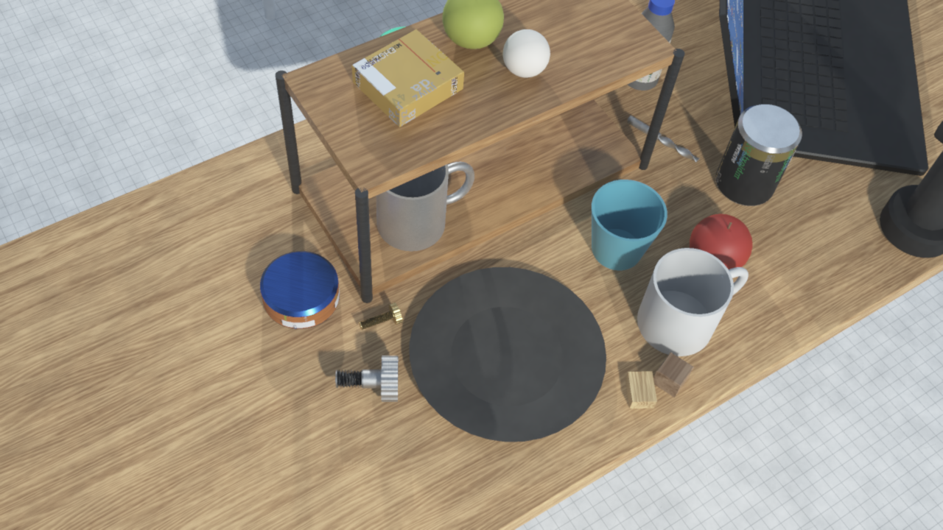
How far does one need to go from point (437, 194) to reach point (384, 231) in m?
0.095

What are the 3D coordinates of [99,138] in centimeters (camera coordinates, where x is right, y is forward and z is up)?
(-79.0, 217.3, 26.8)

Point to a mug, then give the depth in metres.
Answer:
(688, 292), 1.171 metres

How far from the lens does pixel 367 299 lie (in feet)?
3.740

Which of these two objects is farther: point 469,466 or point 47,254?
point 47,254

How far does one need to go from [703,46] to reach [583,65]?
0.374m

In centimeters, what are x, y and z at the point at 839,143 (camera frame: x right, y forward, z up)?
(46.8, 130.2, 15.5)

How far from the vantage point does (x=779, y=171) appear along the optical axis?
119.9 cm

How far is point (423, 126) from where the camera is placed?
1034mm

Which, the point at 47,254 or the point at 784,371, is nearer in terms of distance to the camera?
the point at 47,254

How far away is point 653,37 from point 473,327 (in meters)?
0.376

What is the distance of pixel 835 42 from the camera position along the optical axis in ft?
4.592

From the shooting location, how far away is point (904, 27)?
4.675 ft

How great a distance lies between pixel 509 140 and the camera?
126.8 cm

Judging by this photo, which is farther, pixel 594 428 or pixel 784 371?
pixel 784 371

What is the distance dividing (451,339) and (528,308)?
96 millimetres

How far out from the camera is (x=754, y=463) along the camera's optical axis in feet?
6.097

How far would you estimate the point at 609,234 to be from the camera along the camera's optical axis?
112.1cm
